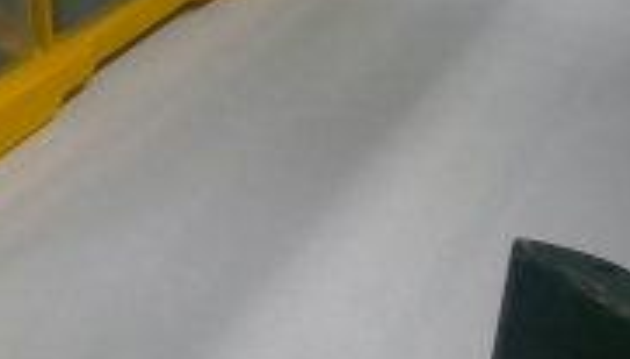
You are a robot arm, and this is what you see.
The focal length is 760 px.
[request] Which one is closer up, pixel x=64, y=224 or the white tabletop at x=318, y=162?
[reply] That would be pixel x=64, y=224.
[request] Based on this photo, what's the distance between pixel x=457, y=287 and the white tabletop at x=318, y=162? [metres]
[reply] About 0.08 m, straight-line.
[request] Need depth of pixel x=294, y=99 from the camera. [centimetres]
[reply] That's 35 cm.
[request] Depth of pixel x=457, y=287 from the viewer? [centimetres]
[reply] Roughly 28 cm.
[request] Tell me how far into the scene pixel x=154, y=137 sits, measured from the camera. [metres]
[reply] About 0.31 m.
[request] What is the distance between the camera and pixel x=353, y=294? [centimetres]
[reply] I'd say 27 cm.
